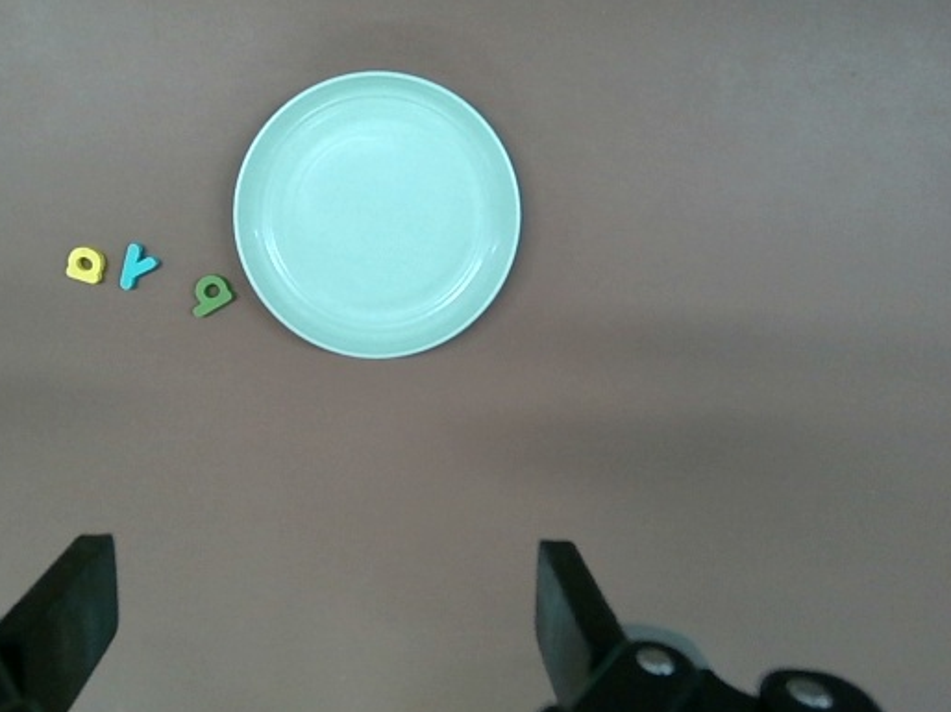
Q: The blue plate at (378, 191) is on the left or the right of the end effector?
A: right
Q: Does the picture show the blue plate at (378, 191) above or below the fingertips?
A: above
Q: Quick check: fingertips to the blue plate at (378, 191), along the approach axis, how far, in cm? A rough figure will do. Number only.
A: 36
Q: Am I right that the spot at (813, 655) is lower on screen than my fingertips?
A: yes
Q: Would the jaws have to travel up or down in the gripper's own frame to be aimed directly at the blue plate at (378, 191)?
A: up
